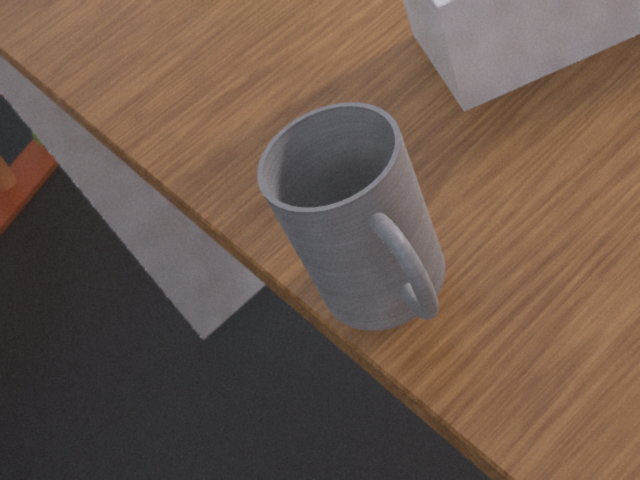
Q: Guess how far the mug at 353,226 is from the lens.
A) 15.2in
B) 7.4in
A: A
Q: Along the viewing direction, how far away is the surface at 154,131?
A) 14.6in
B) 25.8in
A: B
Q: I'm checking: the surface at 440,229 further than 30in from the camera?
A) No
B) Yes
A: A
Q: What distance is there between the surface at 464,407 and the mug at 353,226?
A) 2.1in
B) 4.4in
A: B
Q: What distance is the surface at 341,131 from the camera at?
A) 8.3in
B) 17.2in
C) 35.5in
D) 73.6in
A: B
Q: Between the surface at 341,131 and the surface at 355,248, how far is it?
A) 3.0in
B) 16.0in
C) 9.1in
D) 5.2in
A: A
